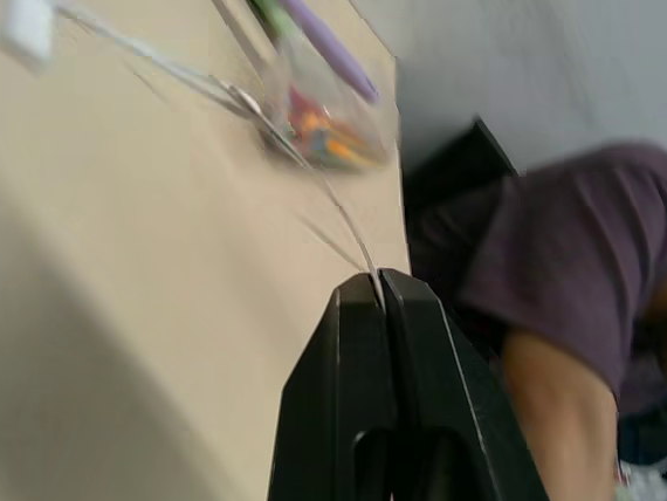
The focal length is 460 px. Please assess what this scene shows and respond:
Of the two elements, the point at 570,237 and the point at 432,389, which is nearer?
the point at 432,389

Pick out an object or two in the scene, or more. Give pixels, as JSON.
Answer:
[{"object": "purple sleeve", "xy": [550, 251]}]

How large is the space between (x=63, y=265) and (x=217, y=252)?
0.069m

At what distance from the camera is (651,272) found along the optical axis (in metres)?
0.450

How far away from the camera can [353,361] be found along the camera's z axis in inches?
2.57

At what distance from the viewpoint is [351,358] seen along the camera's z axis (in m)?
0.066

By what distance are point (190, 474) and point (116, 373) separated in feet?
0.135

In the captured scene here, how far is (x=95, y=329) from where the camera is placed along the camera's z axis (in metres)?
0.150

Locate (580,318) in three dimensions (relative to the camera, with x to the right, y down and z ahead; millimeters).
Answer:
(220, 61, 406)

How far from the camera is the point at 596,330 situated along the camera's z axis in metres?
0.400

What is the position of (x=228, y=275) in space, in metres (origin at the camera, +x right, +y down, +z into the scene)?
(-0.048, 0.012, 0.210)

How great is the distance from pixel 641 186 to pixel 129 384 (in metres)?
0.525

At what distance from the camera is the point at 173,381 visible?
16.2 centimetres

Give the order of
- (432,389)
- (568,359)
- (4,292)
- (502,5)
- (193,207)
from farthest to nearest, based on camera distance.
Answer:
(502,5) → (568,359) → (193,207) → (4,292) → (432,389)

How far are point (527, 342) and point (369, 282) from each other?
37.6 cm

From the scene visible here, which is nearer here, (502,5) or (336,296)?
(336,296)

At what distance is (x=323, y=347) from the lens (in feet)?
0.227

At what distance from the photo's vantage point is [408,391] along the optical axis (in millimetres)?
62
